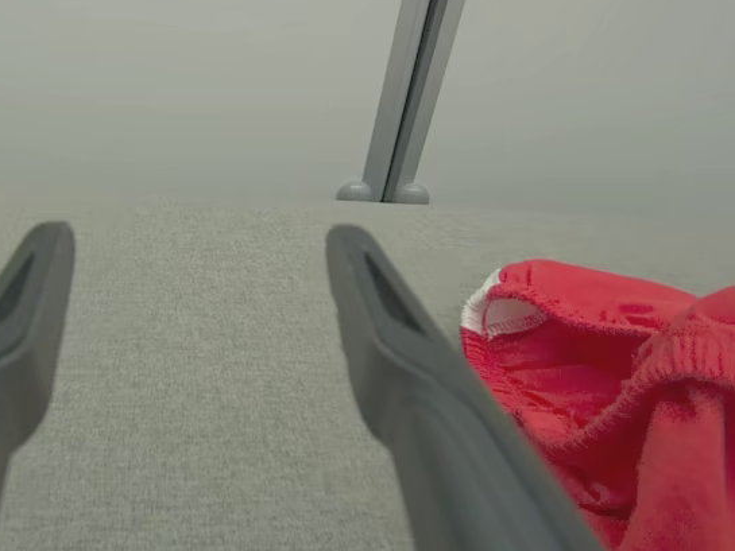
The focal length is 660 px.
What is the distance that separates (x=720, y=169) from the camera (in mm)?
886

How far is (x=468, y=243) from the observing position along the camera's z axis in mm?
442

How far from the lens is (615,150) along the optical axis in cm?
83.6

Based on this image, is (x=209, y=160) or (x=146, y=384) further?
(x=209, y=160)

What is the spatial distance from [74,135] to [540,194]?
552 mm

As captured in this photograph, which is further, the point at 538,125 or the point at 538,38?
the point at 538,125

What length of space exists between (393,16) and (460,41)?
8.2cm

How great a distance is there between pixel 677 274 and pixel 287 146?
1.344ft

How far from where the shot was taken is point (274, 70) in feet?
2.209

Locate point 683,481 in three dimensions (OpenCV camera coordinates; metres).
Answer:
(0.075, 0.050, 0.187)

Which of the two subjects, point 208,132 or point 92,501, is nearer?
point 92,501

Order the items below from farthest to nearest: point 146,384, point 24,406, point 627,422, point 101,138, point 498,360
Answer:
point 101,138 > point 498,360 > point 146,384 > point 627,422 > point 24,406

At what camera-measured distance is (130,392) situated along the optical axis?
0.877 feet

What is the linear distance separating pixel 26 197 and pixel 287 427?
0.255 metres

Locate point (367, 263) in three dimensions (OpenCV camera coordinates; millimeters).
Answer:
(0, -2, 98)

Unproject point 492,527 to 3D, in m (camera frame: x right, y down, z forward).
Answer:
(0.011, 0.023, 0.068)

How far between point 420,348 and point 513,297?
9.41 inches

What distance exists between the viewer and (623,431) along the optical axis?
21.0 centimetres

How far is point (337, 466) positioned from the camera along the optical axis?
0.262m

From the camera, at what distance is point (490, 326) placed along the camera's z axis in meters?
0.328

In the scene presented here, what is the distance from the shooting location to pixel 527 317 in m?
0.324

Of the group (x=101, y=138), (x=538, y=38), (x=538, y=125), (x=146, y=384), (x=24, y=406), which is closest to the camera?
(x=24, y=406)
